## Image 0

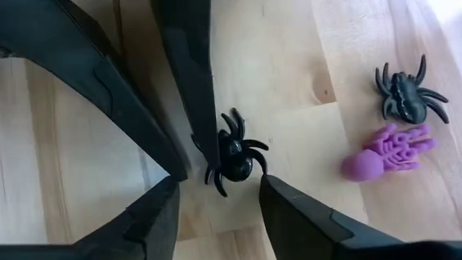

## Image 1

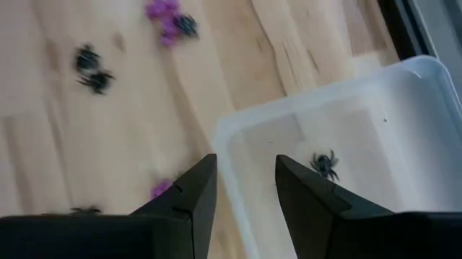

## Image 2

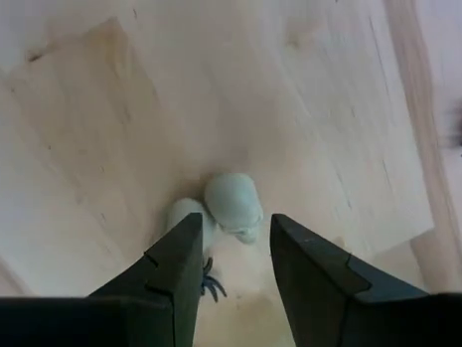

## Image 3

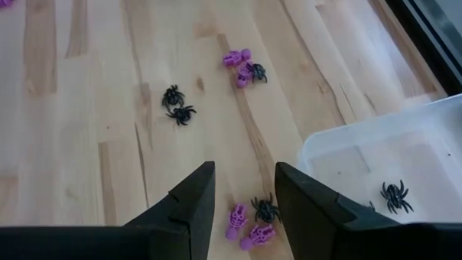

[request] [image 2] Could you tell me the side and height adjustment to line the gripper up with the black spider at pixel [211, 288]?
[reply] left 0.011 m; down 0.044 m
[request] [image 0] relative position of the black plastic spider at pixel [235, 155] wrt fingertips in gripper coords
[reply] right 0.004 m; up 0.014 m; forward 0.003 m
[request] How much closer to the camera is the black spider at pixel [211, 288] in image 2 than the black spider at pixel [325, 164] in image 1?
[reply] 0.079 m
